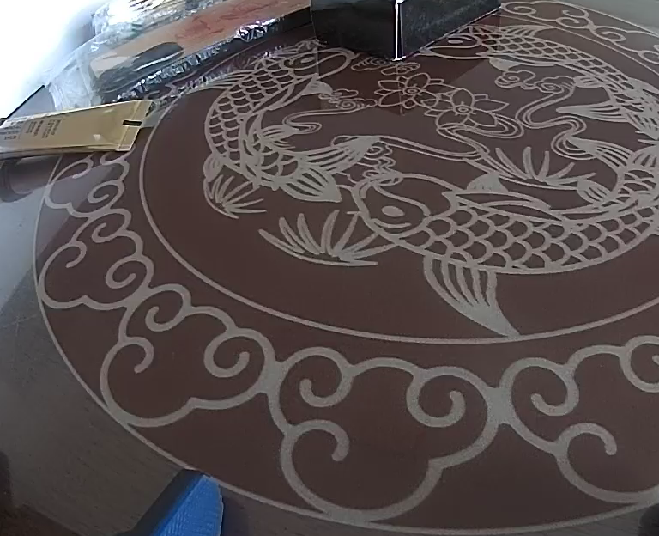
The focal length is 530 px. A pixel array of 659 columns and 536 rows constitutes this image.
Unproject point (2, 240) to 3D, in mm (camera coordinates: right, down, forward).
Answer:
(-152, -16, 209)

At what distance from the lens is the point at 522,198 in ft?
0.553

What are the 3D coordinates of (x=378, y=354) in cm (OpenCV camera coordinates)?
(1.3, 2.3, 13.7)

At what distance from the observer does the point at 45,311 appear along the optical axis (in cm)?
17.2

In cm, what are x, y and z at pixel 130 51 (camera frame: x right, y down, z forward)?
(-12.6, -13.2, 29.0)

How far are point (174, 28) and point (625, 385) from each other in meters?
0.315

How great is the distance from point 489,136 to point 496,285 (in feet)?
0.252

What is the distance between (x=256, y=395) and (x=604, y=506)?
0.298 feet

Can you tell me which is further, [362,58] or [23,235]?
[362,58]

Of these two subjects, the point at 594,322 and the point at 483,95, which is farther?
the point at 483,95

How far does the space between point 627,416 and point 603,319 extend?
0.099 ft

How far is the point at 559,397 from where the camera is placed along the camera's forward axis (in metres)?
0.119

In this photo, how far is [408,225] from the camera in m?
0.168

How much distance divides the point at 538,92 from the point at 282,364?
0.166 meters

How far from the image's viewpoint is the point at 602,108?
0.203 meters

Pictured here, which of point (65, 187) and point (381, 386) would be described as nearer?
point (381, 386)

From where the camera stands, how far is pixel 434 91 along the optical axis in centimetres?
22.3

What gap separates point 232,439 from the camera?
12.8 centimetres

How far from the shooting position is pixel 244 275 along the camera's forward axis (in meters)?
0.165

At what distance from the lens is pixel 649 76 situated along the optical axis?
0.723ft

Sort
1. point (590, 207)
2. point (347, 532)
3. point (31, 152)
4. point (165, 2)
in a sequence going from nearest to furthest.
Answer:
point (347, 532), point (590, 207), point (31, 152), point (165, 2)

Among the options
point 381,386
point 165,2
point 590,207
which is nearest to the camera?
point 381,386

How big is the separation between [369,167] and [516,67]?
104 mm
